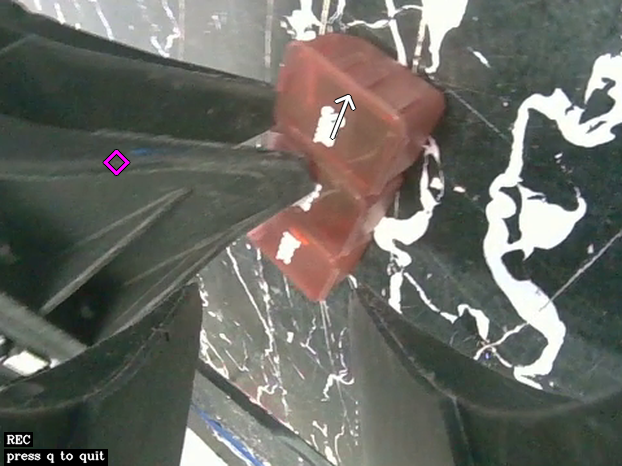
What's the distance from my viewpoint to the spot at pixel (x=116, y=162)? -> Around 112 mm
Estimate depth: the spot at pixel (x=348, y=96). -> Around 125 mm
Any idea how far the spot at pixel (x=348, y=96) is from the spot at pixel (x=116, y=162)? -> Around 57 mm
